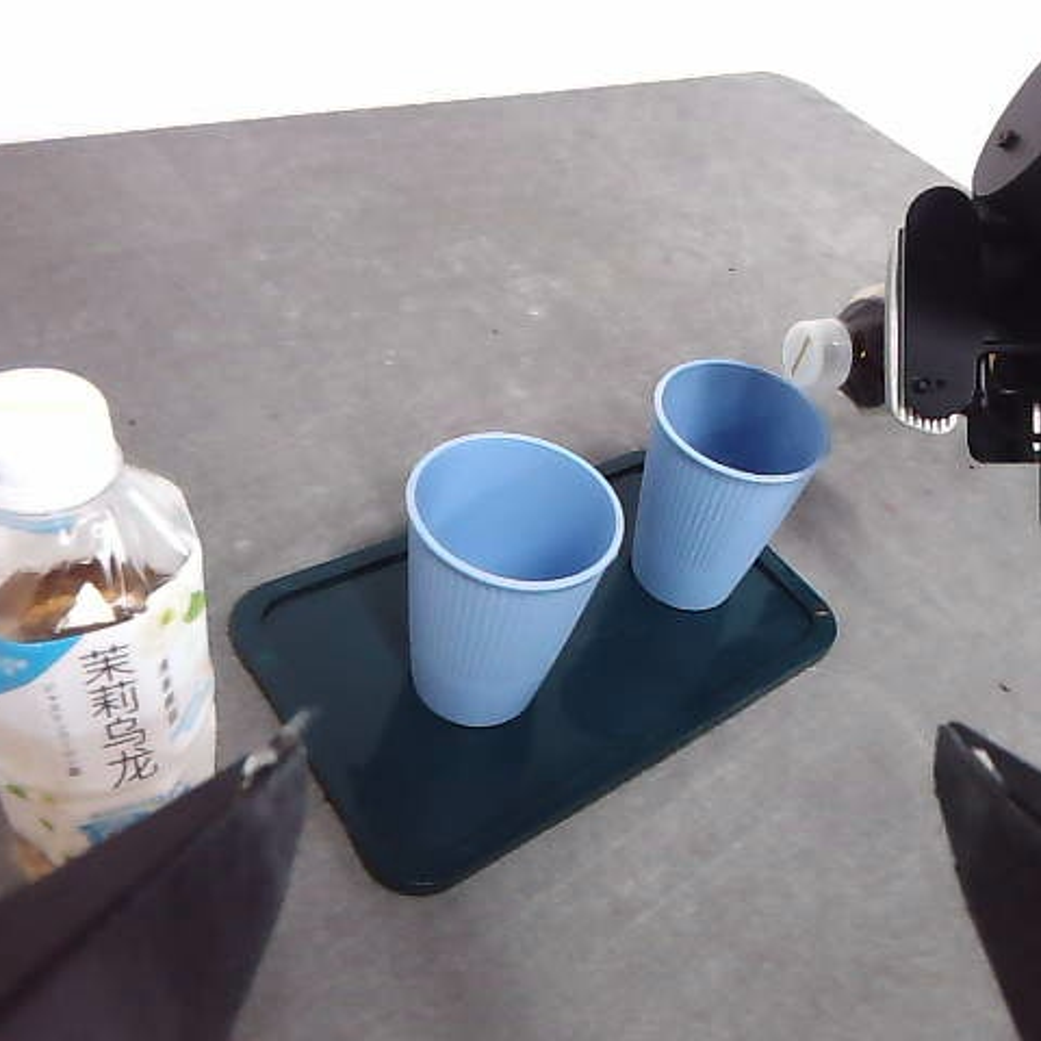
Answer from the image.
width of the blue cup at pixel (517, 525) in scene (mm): 74
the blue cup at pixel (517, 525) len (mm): 119
